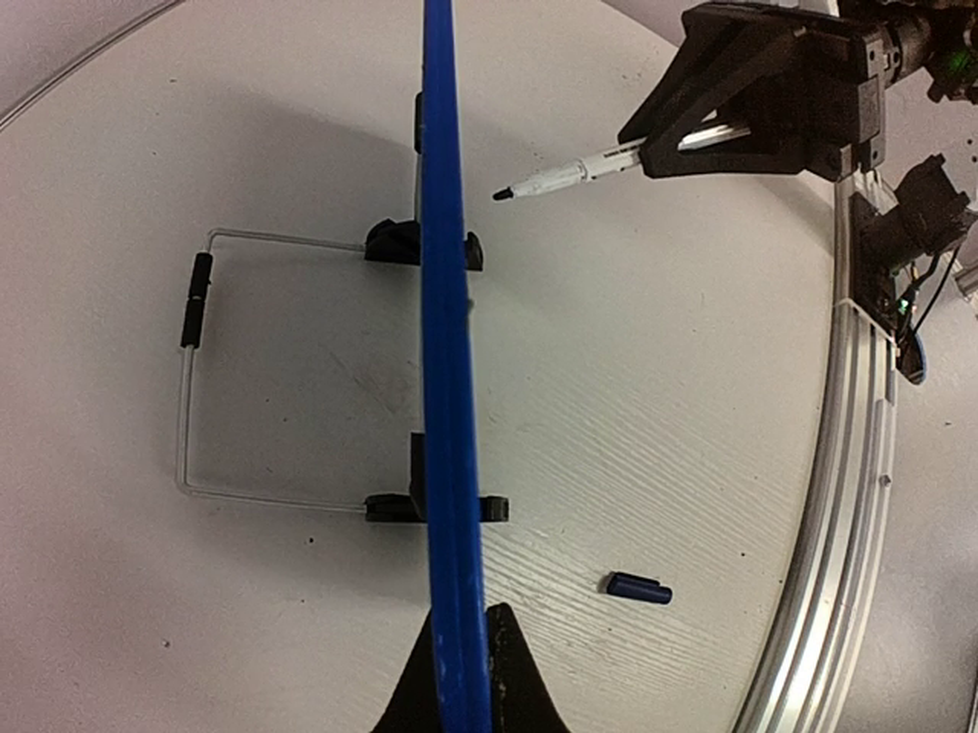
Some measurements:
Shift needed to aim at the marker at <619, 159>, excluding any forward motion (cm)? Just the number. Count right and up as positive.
[5.2, 7.6]
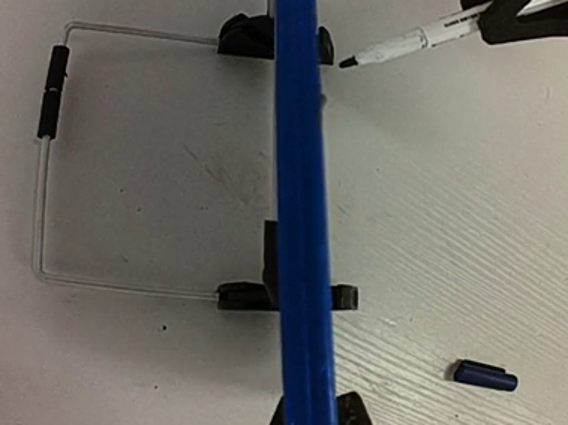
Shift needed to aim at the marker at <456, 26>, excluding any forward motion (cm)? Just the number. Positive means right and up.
[5.2, 4.8]
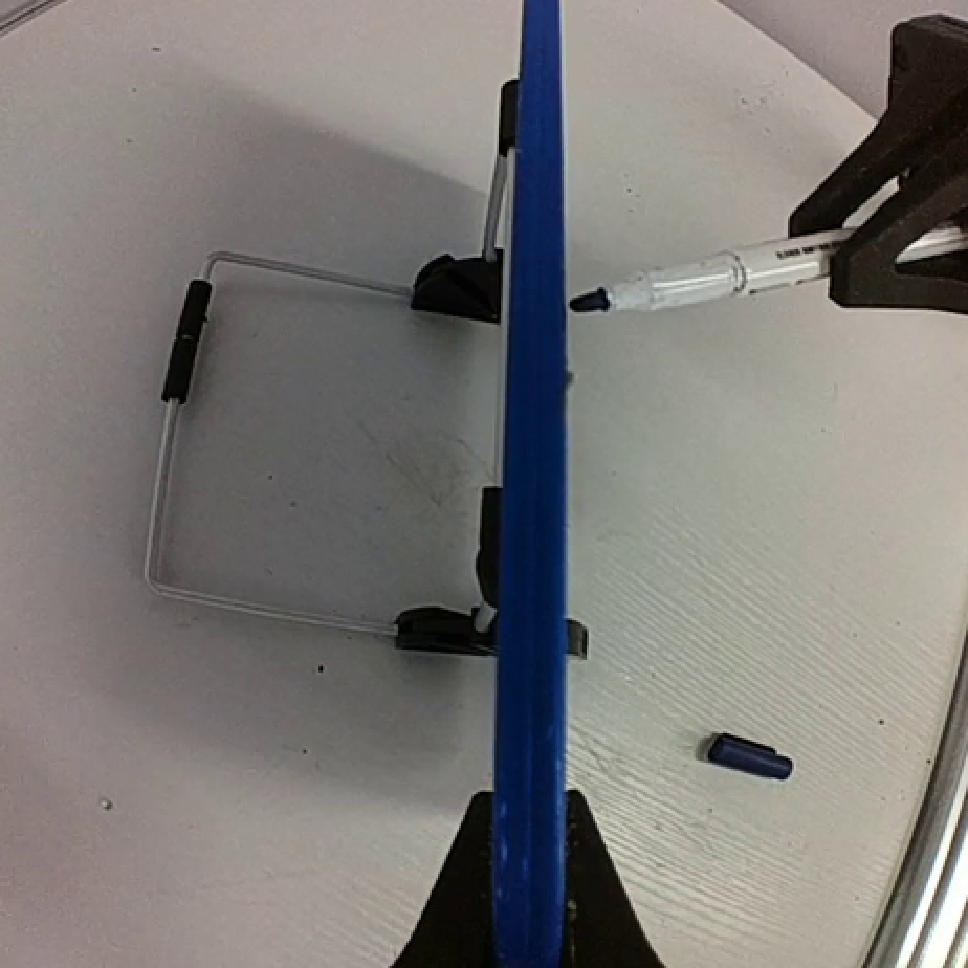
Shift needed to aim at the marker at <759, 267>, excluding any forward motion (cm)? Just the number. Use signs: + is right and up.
[4.3, 6.3]
